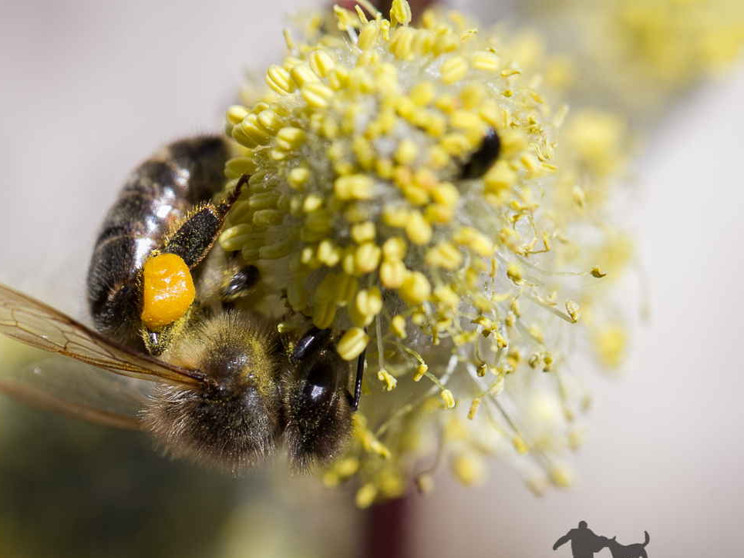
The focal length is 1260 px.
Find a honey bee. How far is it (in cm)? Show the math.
Position in the image: (183, 334)
Opposite edges: (93, 253), (335, 455)
Apparent size = sqrt((335 - 93)**2 + (455 - 253)**2) = 315 px
True size ~ 1.0 cm
Depth = focal length * true size / apparent size = 1260 * 1.0 / 315 = 4.0 cm
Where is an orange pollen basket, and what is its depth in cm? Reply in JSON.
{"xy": [166, 290], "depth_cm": 4.0}
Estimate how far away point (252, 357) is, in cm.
4.0
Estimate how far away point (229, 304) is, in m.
0.042
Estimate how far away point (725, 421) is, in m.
0.060
